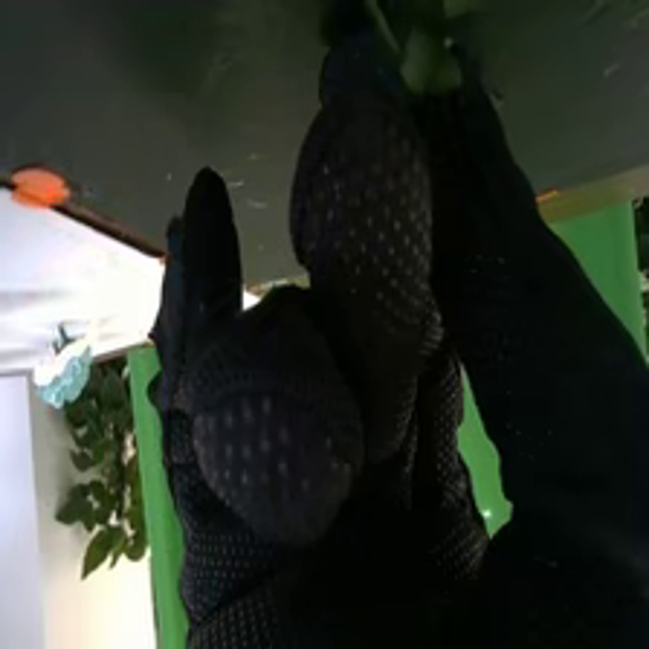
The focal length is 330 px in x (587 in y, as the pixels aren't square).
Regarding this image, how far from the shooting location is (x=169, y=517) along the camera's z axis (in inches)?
54.37

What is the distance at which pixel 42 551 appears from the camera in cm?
249.3

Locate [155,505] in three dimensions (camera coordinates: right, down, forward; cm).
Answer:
(-73.4, 43.8, 138.2)

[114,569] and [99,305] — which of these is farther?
[114,569]

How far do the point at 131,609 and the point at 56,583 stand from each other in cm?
79.6

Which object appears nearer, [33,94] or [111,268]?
[33,94]

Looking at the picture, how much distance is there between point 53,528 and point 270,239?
3.33m

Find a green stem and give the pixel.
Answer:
[424, 62]

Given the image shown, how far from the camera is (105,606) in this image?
2.93m

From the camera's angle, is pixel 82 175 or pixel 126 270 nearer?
pixel 82 175

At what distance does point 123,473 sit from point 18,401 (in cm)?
80.5

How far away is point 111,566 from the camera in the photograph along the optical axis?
2962 mm

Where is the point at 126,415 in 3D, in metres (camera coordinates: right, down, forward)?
(-1.739, 0.452, 2.802)

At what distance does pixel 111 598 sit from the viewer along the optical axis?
298.5 cm

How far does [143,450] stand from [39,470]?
1.86 m

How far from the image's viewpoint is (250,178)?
147 millimetres

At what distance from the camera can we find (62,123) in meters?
0.10

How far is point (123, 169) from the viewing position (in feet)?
0.40
